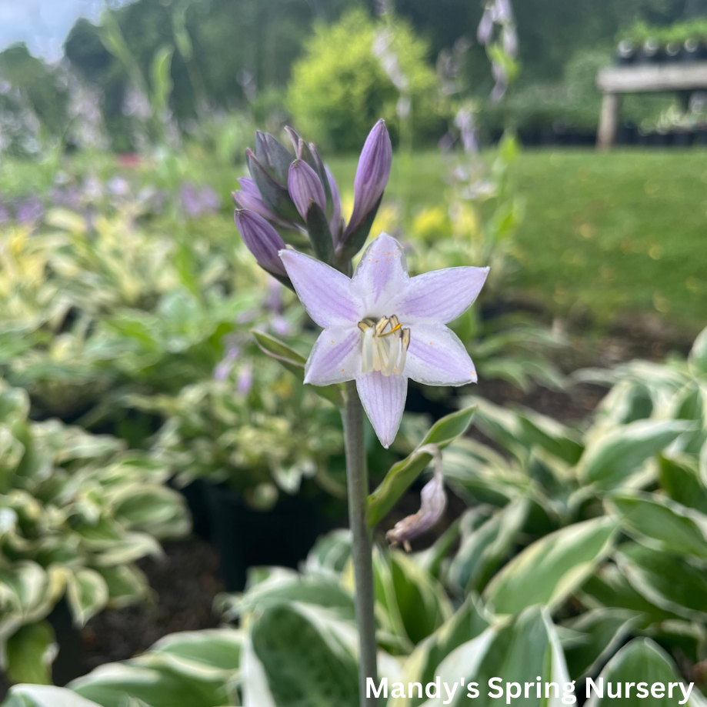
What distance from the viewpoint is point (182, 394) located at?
1.92 m

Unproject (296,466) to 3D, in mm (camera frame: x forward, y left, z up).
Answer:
(1621, 175, -347)

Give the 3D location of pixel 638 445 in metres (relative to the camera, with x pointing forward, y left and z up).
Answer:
(1.30, -0.70, -0.23)

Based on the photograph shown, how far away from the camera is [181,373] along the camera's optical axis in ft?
6.70

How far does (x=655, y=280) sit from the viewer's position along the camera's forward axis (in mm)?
3453

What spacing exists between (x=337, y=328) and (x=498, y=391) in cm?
255

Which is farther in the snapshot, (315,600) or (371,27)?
(371,27)

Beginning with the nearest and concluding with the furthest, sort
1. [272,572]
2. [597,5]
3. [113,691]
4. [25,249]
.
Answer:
[113,691] < [272,572] < [25,249] < [597,5]

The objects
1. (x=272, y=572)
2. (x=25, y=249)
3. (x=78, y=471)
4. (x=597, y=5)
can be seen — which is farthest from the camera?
(x=597, y=5)

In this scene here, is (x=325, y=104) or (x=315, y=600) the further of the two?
(x=325, y=104)

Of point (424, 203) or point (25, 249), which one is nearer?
point (25, 249)

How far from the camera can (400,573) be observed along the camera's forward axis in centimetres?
115

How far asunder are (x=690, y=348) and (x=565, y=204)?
2.27m

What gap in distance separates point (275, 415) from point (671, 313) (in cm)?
258

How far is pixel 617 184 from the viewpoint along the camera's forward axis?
493 cm

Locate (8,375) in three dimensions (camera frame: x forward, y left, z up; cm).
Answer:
(207, 135, -8)

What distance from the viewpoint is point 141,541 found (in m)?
1.57

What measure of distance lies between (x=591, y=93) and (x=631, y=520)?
13.4 meters

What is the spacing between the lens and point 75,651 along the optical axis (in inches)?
59.7

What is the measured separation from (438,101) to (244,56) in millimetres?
9976

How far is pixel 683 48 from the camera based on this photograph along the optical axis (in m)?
7.37

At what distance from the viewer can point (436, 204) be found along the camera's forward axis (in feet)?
17.7

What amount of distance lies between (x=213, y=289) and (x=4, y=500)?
4.43 feet
